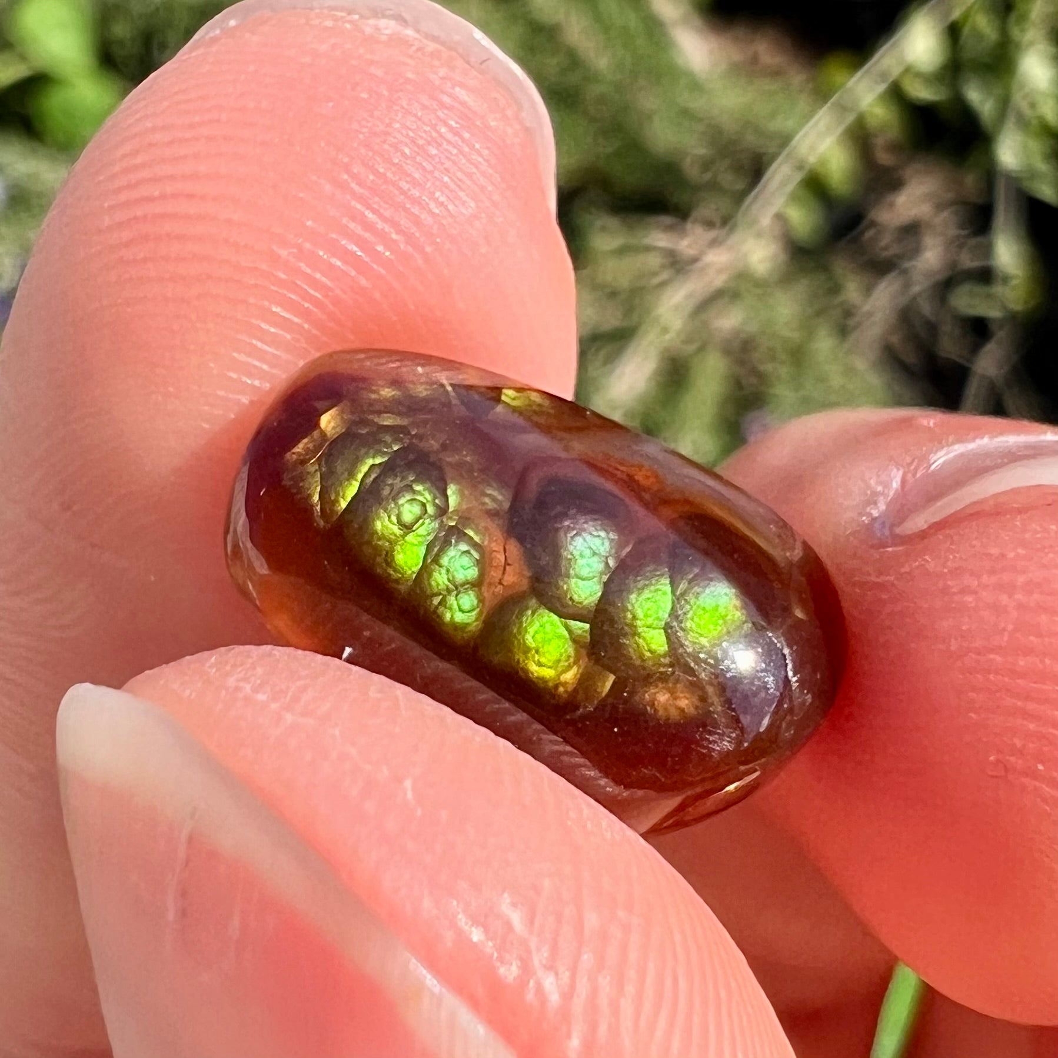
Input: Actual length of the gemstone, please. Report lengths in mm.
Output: Around 16 millimetres
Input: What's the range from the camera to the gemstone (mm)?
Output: Around 43 millimetres
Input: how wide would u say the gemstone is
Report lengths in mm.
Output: Around 8 millimetres
